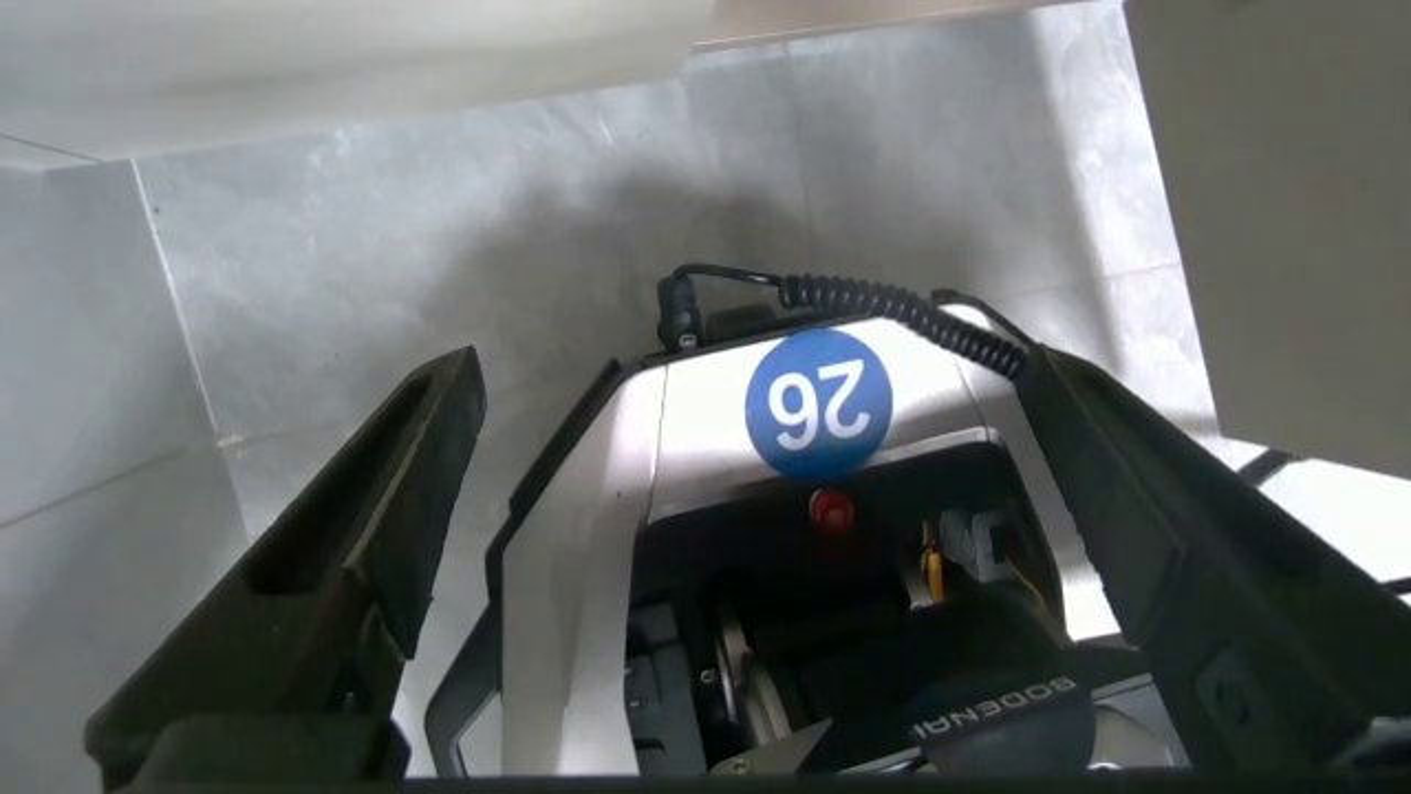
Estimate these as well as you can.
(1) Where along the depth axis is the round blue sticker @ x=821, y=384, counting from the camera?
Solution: Judging by eye, the round blue sticker @ x=821, y=384 is 45.6 cm from the camera.
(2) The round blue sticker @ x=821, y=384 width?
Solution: The width across the round blue sticker @ x=821, y=384 works out to 9.7 cm.
